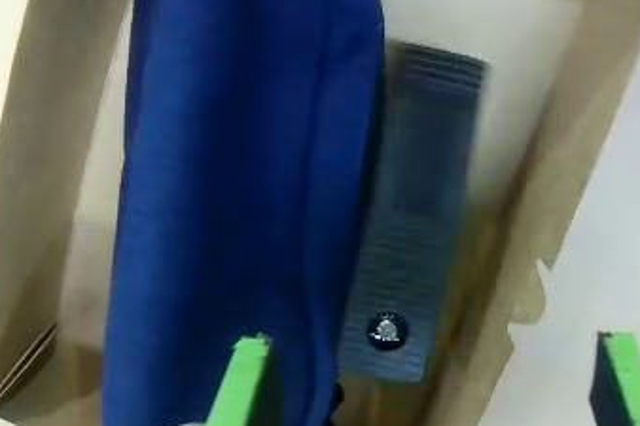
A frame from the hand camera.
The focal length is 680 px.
The estimated depth of the navy pouch at (247, 156) from the camera is 22 cm.
The black stapler at (413, 222) measures 4 cm across.
The length of the black stapler at (413, 222) is about 13 cm.
The range from the camera to the black stapler at (413, 222) is 25 cm.
